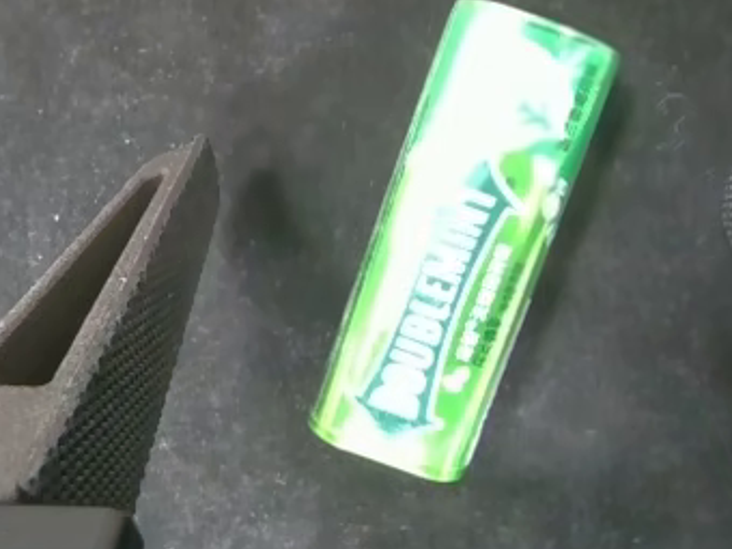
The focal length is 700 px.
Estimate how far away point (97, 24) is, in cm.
13.5
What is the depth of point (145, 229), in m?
0.10
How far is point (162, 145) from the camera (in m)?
0.14
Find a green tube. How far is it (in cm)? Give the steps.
Location: (519, 80)
Edges: (376, 459), (542, 20)
Span in pixels = √((542 - 376)² + (459 - 20)²) = 469 px
True span ≈ 7.8 cm
Depth = focal length × true span / span in pixels = 700 × 7.8 / 469 = 11.6 cm
